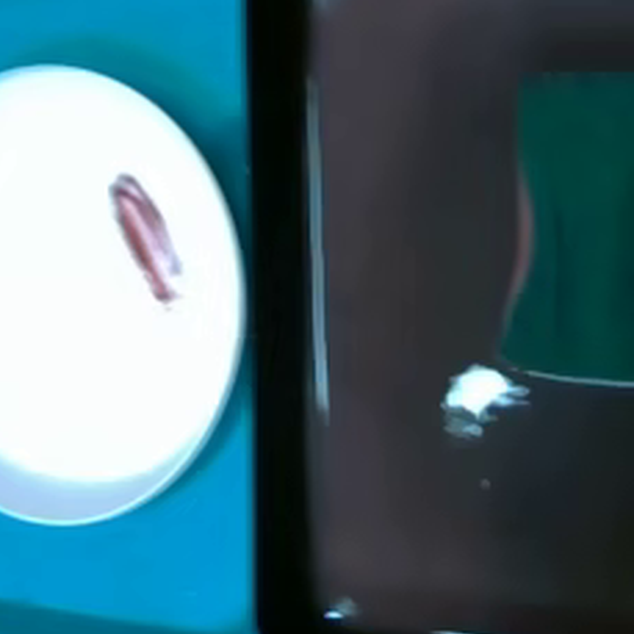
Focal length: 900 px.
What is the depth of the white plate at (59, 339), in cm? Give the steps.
Physical size ~ 18.5 cm
Edges: (58, 67), (58, 521)
Size in pixels = 521 - 67 = 454 px
Distance = focal length * physical size / size in pixels = 900 * 18.5 / 454 = 36.7 cm
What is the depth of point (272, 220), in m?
0.32
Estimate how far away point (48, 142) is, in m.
0.38
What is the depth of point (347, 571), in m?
0.34
